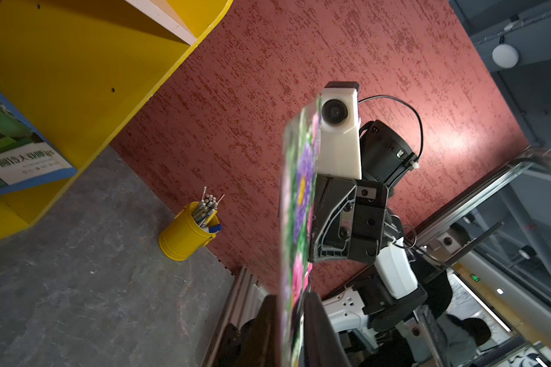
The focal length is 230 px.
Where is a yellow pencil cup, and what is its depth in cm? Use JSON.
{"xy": [183, 236], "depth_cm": 54.8}
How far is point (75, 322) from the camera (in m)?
0.348
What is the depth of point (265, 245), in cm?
76.8
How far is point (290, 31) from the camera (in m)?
0.619
